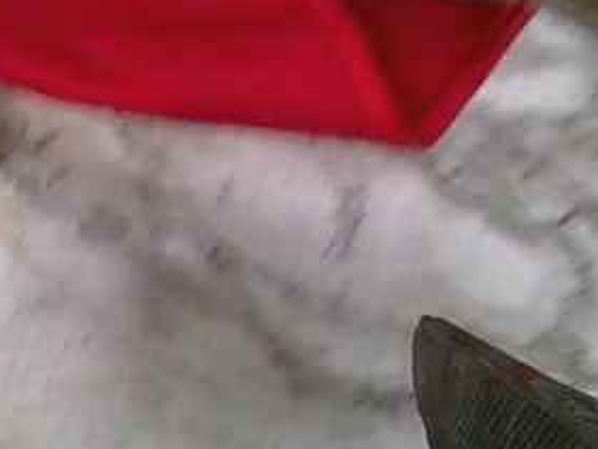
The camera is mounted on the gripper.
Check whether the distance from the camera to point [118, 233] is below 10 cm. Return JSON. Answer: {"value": false}
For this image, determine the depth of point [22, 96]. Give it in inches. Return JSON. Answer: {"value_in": 10.7}
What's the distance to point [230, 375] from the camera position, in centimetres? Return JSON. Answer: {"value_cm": 22.2}
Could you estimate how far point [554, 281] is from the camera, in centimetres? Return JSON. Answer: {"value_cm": 23.5}
